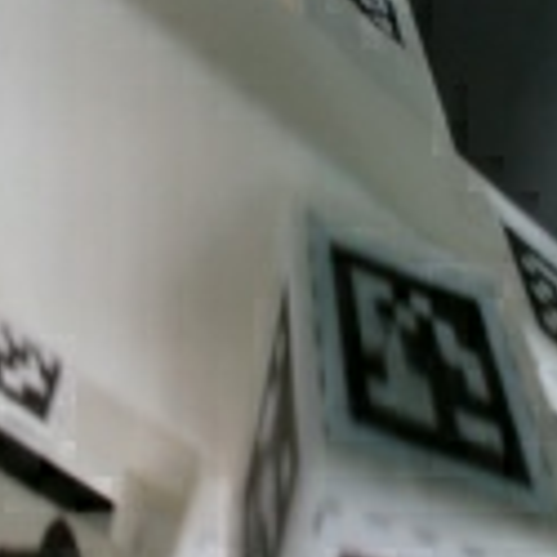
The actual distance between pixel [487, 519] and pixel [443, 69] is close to 5.1in.
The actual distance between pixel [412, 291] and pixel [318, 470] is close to 1.0in.
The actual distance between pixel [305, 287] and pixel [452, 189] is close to 1.3in.
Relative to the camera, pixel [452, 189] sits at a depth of 4.1in.
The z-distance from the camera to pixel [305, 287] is 3.2in.
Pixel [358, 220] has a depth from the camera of 3.6in.
